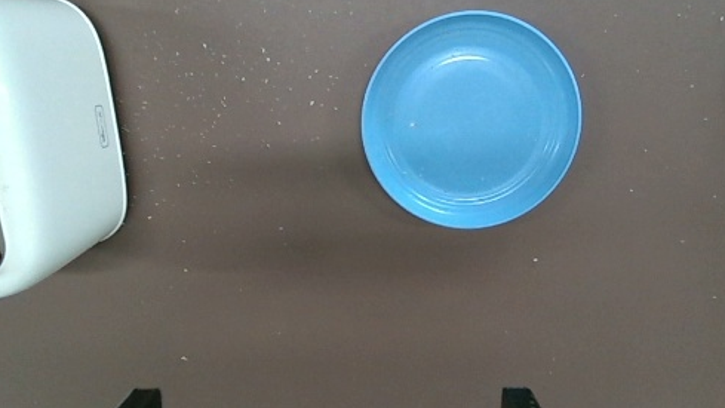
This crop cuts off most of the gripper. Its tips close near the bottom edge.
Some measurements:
Question: from the fingertips, is the toaster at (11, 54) under 20 cm away
Answer: No

Question: Say whether the blue plate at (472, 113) is left of the gripper.
Answer: No

Question: Project the fingertip-to-blue plate vector onto the approach axis: how long is it? Measure in centimeters.
Answer: 37.9

